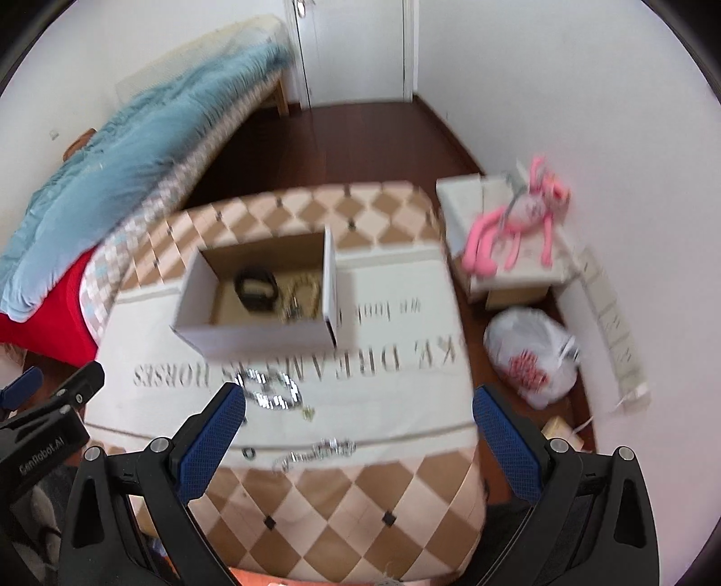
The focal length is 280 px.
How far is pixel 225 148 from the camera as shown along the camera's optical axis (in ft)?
5.174

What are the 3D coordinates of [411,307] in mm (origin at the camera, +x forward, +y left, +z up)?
(334, -64, 0)

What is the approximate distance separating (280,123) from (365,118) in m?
0.641

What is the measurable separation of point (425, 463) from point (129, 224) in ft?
2.389

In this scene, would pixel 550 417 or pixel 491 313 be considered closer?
pixel 550 417

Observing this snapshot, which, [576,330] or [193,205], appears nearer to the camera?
[576,330]

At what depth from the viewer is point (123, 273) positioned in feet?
1.417

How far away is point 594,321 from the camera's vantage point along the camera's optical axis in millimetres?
545

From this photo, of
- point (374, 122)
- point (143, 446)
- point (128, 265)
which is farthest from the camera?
point (374, 122)

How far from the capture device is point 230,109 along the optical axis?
33.87 inches

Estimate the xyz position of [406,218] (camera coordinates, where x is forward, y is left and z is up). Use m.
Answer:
(0.415, -0.076, 0.138)

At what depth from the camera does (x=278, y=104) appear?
5.657 feet

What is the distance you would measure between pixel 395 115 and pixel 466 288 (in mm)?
1642

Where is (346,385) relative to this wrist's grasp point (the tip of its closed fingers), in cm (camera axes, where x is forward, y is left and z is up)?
(16.0, 1.3, -4.8)

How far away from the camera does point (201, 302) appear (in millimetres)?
319

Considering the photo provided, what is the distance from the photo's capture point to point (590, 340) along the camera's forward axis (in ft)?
1.851

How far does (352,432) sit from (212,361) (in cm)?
19.1

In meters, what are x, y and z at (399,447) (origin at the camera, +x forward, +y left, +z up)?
(0.252, -0.042, -0.141)

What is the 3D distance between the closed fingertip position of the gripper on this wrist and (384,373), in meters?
0.170

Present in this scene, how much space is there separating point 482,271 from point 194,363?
0.603m

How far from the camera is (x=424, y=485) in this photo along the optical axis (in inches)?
9.00

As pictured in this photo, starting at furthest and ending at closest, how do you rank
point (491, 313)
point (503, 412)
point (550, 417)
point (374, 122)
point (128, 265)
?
point (374, 122) → point (491, 313) → point (550, 417) → point (128, 265) → point (503, 412)

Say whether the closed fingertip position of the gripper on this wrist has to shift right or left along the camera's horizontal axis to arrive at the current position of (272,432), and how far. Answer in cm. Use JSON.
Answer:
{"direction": "left", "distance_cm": 9.2}

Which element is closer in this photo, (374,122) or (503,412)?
(503,412)

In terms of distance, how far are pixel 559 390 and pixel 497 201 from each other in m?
0.607

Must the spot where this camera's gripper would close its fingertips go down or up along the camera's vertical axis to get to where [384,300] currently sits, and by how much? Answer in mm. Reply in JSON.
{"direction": "up", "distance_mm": 44}

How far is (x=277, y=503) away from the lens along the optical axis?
223 millimetres
